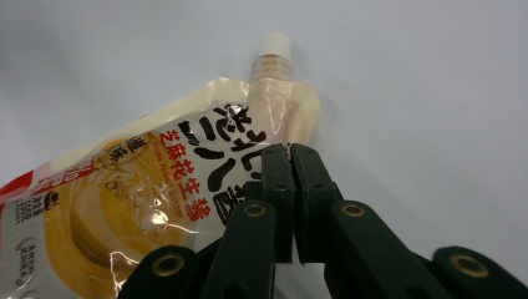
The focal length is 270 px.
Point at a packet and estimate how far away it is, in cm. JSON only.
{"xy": [142, 192], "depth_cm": 10.5}
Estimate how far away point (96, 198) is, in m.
0.104
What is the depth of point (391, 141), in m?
0.133
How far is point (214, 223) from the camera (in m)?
0.100
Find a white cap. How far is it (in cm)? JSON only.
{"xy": [275, 42], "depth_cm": 14.1}
